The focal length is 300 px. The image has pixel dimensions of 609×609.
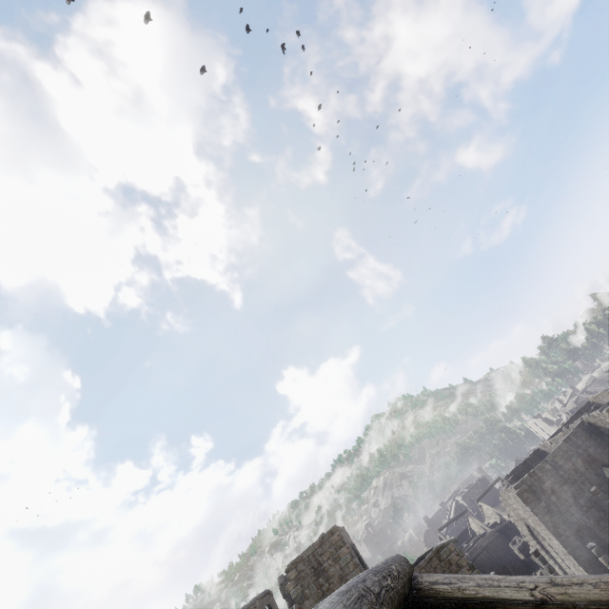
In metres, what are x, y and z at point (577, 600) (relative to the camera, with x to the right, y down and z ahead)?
(3.38, 3.67, 3.77)

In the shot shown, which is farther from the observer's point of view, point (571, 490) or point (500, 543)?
point (500, 543)

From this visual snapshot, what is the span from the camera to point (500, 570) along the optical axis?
30188 mm

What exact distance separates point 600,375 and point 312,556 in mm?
76521

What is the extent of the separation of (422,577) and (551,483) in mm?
31203

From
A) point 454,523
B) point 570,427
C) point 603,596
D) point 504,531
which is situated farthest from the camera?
point 454,523

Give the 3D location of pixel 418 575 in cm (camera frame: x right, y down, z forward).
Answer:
(168, 399, 449)

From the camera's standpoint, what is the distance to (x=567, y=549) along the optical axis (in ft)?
76.4

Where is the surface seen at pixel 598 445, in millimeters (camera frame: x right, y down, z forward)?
(26316, 12667, 27297)

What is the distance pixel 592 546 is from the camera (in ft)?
69.8

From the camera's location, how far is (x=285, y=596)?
2211 centimetres

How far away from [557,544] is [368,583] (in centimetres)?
3296

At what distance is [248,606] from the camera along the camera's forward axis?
2930 cm

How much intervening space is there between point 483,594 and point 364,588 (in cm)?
276

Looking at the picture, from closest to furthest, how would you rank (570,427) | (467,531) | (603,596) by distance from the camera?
(603,596), (570,427), (467,531)

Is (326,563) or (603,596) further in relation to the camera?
(326,563)

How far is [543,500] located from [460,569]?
39.6 ft

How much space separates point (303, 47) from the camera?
56125 millimetres

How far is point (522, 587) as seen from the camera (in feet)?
13.1

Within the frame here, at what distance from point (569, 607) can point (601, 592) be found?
0.44 m

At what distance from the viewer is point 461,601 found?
4.07 m

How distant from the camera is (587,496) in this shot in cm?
2528

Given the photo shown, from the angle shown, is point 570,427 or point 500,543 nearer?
point 570,427
